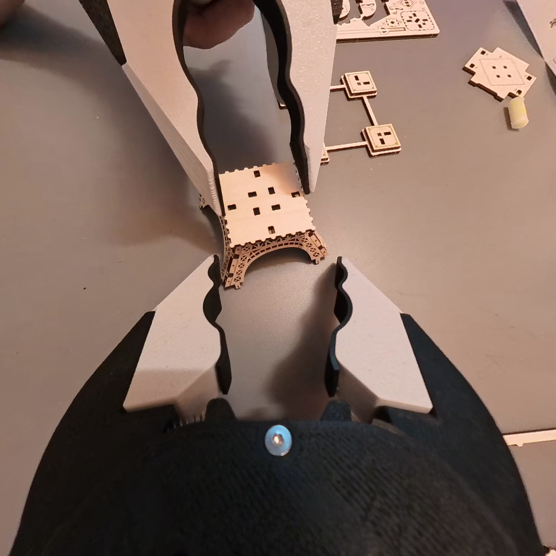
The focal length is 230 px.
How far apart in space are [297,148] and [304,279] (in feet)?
0.248

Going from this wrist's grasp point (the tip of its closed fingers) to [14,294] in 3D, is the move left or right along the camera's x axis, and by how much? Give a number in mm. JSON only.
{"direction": "left", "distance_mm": 159}

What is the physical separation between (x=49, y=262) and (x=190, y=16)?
165mm

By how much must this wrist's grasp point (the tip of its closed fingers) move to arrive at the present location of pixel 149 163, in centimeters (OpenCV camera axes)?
(-9.4, -6.9, 1.8)

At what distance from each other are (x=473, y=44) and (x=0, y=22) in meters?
0.426

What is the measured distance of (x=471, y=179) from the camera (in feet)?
0.594

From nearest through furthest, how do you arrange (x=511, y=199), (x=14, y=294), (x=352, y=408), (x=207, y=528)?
1. (x=207, y=528)
2. (x=352, y=408)
3. (x=14, y=294)
4. (x=511, y=199)

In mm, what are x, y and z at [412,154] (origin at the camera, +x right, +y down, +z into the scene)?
(107, -98, 185)

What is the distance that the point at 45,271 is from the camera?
146 millimetres

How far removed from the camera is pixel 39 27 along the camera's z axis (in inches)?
7.94

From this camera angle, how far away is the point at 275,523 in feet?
0.129

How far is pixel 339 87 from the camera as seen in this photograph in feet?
0.647

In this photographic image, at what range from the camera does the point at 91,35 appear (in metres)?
0.202

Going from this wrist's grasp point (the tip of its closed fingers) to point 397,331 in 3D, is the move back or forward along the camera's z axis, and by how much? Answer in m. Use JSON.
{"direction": "back", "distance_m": 0.072}

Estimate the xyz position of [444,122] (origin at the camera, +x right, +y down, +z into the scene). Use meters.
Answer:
(0.139, -0.130, 0.195)

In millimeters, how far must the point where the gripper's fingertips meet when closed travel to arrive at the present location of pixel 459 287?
123

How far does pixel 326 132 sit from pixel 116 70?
181 millimetres

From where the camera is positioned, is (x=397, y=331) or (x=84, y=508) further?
(x=397, y=331)

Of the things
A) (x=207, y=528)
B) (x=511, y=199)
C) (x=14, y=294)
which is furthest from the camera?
(x=511, y=199)

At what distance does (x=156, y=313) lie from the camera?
0.289 ft

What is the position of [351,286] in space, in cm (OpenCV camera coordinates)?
(3.3, 0.4, 10.3)

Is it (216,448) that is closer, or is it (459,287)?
(216,448)

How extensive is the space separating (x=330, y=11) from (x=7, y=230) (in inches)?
8.56

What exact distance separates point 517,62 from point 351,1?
16.8 centimetres

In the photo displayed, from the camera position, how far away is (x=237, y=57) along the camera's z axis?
20.4cm

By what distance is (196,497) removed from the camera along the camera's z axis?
0.138 feet

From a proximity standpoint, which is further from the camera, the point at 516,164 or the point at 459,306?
the point at 516,164
